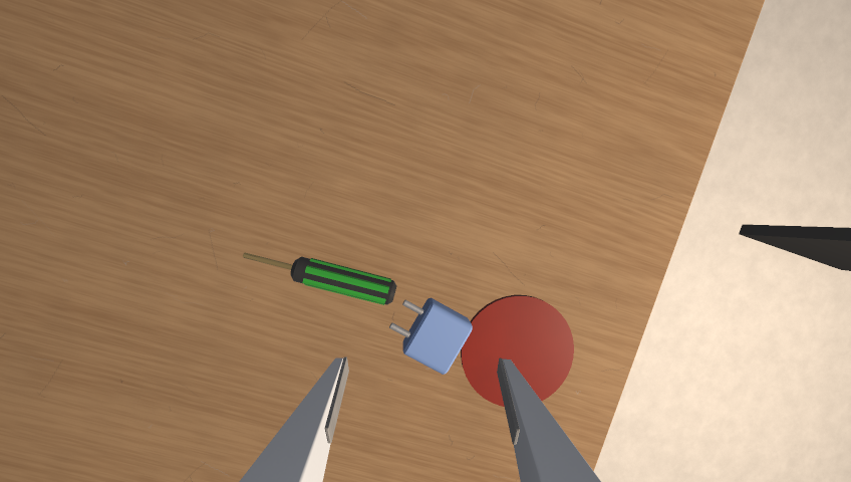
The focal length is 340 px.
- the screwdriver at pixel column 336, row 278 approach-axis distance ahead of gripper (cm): 8.4
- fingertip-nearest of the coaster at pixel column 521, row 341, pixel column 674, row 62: coaster at pixel column 521, row 341
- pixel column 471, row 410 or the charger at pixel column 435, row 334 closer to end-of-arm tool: charger at pixel column 435, row 334
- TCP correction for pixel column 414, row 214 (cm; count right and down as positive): -0.7, -1.6
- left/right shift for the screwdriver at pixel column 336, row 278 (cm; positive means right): -5.9
